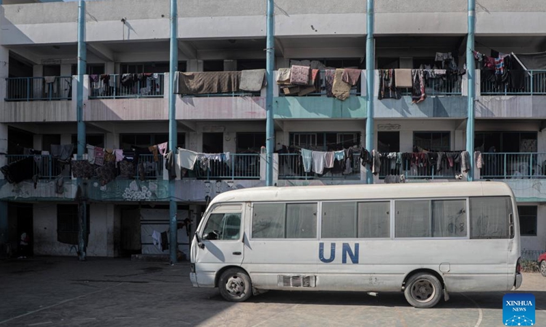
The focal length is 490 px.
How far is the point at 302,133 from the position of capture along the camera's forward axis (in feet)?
68.4

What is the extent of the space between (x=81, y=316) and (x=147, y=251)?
1185cm

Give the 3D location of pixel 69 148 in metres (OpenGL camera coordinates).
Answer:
(-8.80, 0.63, -21.33)

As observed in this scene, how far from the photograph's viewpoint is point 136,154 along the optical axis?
778 inches

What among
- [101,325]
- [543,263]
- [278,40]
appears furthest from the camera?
[278,40]

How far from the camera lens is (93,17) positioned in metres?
20.0

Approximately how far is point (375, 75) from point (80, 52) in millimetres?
11808

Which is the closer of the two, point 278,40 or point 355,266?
point 355,266

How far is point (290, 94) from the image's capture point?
19.1 m

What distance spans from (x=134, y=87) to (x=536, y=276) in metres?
16.5

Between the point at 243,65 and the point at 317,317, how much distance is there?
13.8 meters

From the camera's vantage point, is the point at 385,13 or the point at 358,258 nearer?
the point at 358,258

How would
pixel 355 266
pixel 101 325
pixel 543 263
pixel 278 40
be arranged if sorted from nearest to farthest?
pixel 101 325 < pixel 355 266 < pixel 543 263 < pixel 278 40

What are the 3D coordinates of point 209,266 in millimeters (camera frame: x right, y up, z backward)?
(-1493, -2419, -11547)

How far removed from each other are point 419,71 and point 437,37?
6.38ft

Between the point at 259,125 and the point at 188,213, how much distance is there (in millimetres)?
4995

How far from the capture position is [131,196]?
19734 mm

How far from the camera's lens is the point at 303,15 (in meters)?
18.8

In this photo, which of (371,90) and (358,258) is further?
(371,90)

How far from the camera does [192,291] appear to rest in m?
13.0

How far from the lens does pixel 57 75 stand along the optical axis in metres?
22.7

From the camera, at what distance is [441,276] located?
1045cm

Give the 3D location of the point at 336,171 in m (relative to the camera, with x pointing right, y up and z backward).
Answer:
(2.45, -0.30, -18.98)
